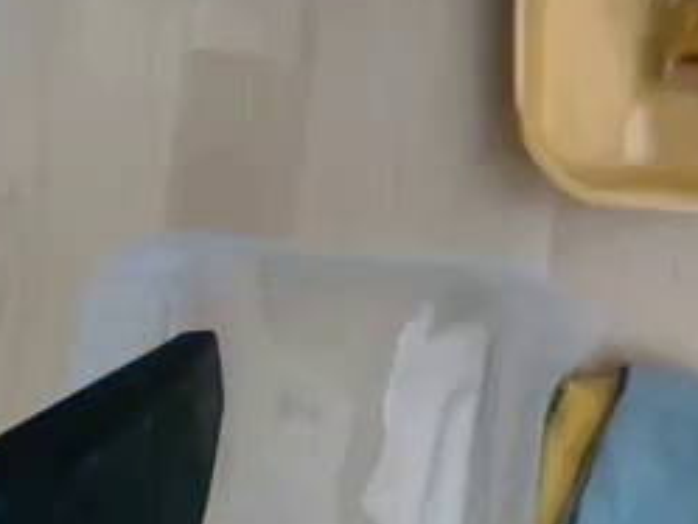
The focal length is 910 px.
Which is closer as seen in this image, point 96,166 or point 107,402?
point 107,402

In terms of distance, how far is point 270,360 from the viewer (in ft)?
1.111

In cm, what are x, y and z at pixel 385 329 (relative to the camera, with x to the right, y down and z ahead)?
(1.4, 2.4, 33.7)

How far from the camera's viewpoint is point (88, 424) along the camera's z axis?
8.2 centimetres

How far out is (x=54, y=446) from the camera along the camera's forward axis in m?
0.077

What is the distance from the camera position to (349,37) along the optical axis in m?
0.333

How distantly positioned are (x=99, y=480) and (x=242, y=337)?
262 mm

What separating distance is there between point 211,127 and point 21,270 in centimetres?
8.7

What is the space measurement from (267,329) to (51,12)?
0.140m

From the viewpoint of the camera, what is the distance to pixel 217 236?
0.337 meters

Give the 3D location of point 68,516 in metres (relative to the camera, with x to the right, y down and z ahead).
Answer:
(-0.021, 0.019, 0.072)

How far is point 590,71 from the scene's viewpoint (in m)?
0.328

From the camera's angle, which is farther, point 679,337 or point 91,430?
point 679,337

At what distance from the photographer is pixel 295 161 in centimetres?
33.5

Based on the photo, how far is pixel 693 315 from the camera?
1.096 ft

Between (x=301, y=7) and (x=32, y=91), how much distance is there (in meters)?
0.103
